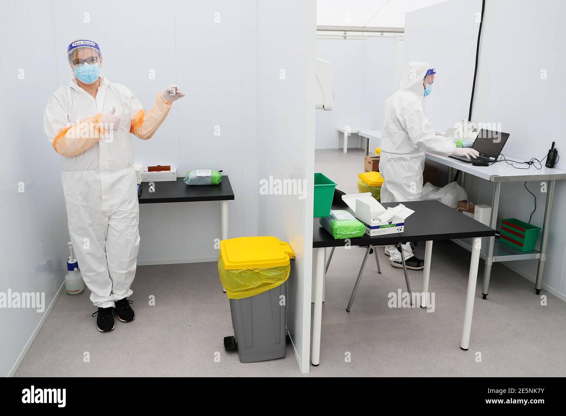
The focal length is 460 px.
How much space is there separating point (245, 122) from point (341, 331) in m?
1.67

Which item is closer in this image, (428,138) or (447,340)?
(447,340)

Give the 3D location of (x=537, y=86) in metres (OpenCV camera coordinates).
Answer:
(1.77, -0.84, 3.17)

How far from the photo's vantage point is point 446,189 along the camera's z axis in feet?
12.6

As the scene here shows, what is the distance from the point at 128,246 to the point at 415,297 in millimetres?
1888

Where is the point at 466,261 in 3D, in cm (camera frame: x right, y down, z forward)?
(151, 44, 373)

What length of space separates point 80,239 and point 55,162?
2.63 feet

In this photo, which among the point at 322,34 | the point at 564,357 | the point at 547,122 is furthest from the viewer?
the point at 322,34

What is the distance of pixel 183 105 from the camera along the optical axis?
3314mm

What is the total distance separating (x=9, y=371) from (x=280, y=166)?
5.56 ft

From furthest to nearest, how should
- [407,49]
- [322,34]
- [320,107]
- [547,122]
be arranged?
[322,34] → [407,49] → [547,122] → [320,107]

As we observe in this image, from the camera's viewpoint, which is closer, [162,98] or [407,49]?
[162,98]

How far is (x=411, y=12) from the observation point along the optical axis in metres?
4.84

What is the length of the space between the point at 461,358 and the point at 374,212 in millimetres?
933

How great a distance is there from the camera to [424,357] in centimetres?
242

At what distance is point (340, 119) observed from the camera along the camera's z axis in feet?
30.1

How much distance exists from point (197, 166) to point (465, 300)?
214 centimetres

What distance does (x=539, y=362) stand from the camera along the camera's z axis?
238cm

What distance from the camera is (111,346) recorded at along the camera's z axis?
8.17 feet

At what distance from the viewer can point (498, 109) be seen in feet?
11.8

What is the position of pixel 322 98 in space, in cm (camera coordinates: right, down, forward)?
(18, -49, 205)

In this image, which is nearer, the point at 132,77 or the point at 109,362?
the point at 109,362

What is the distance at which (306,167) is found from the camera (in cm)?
203
